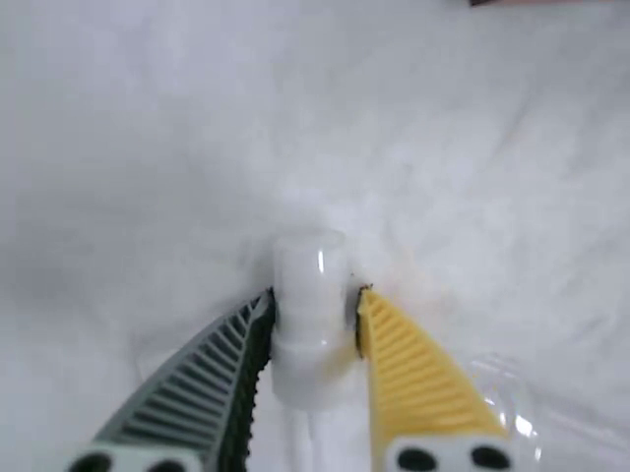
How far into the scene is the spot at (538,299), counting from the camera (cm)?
It's about 12.5 centimeters away.
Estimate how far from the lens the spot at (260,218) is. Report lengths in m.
The spot at (260,218) sits about 0.118 meters away.
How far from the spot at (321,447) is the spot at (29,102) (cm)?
About 12.8 centimeters, straight-line.
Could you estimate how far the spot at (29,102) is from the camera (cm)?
Estimated at 10.9 centimeters.
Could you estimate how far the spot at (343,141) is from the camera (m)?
That's 0.111 meters.
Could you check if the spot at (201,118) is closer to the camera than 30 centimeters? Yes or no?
yes
